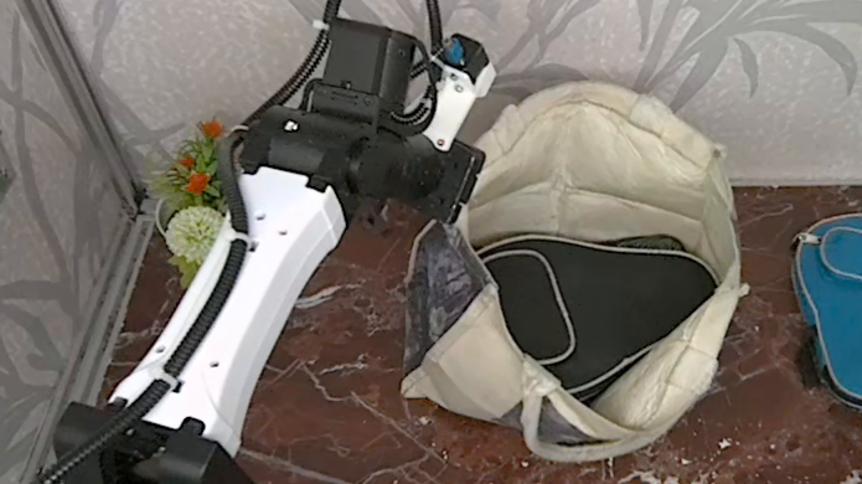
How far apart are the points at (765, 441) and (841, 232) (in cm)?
29.5
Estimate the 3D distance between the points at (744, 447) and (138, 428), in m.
0.67
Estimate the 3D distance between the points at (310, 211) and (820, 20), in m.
0.75
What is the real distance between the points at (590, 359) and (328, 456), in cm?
31.4
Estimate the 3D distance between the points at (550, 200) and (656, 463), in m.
0.32
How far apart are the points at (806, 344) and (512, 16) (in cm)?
51.7
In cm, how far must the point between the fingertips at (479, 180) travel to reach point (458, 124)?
10.7
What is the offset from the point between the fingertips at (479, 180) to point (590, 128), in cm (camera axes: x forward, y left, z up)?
8.8, -11.1, 6.3
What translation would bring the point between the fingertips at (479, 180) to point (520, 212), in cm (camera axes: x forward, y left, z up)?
17.7, -3.7, -1.9
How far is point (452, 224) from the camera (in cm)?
75.6
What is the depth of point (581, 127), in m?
0.95
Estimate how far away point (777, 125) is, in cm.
121.0
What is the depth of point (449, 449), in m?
0.99
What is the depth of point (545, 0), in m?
1.06
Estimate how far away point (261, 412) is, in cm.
102.0
